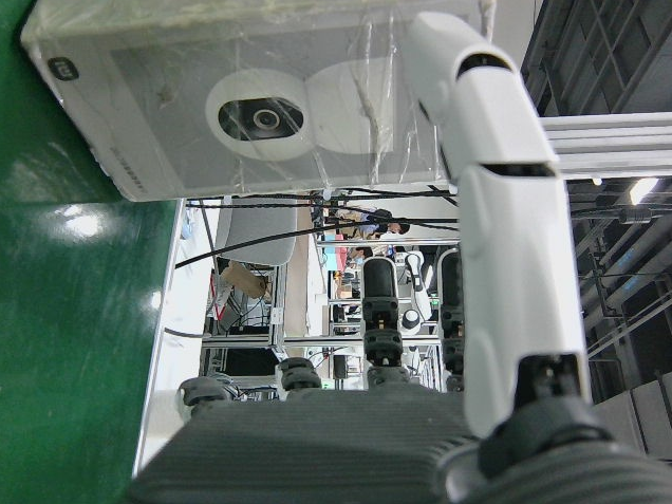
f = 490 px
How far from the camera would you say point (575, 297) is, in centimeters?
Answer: Around 8.2 cm.
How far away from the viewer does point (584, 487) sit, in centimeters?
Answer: Roughly 6.8 cm.
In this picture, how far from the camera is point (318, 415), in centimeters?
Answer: Roughly 10.1 cm.
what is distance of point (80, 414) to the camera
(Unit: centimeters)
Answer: Looks like 20.4 cm.
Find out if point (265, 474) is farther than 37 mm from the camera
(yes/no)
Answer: Yes
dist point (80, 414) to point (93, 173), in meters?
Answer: Around 0.106 m.
